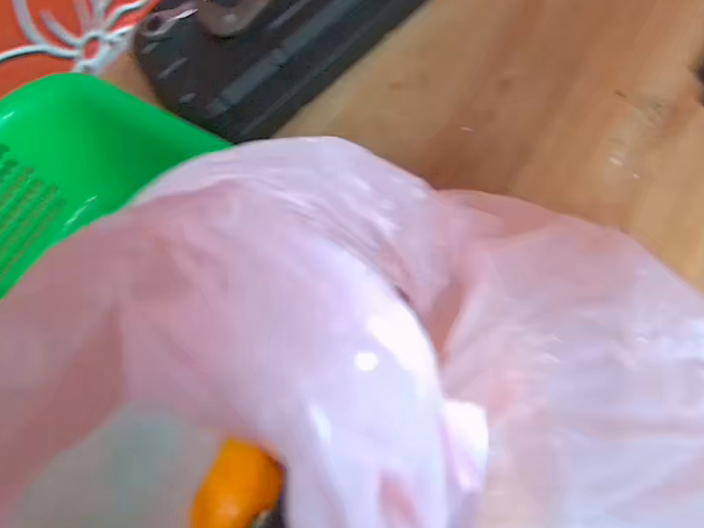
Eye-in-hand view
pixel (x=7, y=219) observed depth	44.4 cm
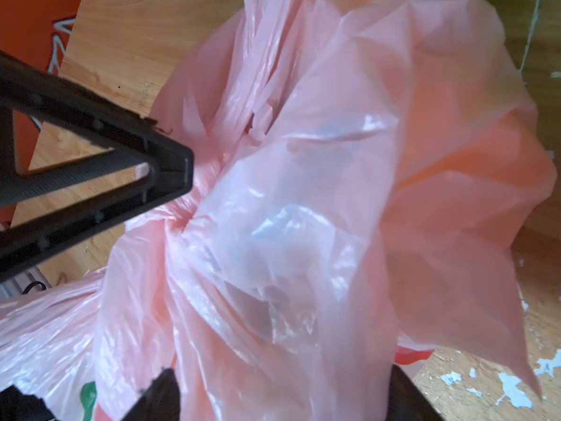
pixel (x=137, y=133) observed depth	9.9 cm
